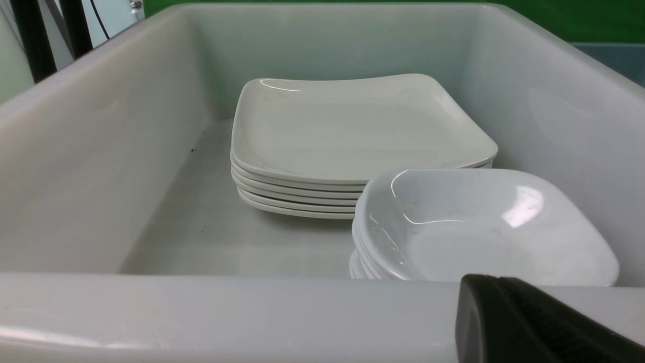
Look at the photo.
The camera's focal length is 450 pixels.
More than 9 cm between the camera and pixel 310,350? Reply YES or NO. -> YES
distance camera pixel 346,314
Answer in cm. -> 12.7 cm
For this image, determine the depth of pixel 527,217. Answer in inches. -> 10.7 in
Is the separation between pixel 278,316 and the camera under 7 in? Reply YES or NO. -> YES
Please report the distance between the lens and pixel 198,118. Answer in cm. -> 55.4 cm
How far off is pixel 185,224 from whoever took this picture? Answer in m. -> 0.402 m
